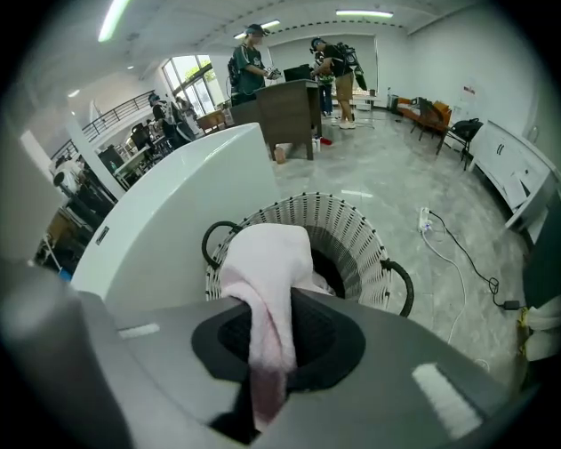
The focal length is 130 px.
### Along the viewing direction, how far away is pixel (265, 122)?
120 cm

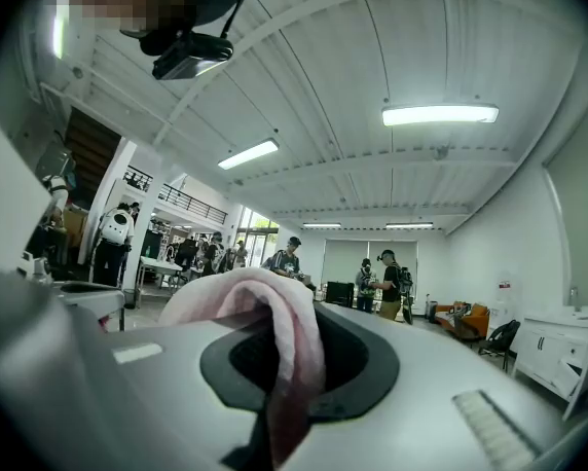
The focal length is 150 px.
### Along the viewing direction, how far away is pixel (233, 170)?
304 cm

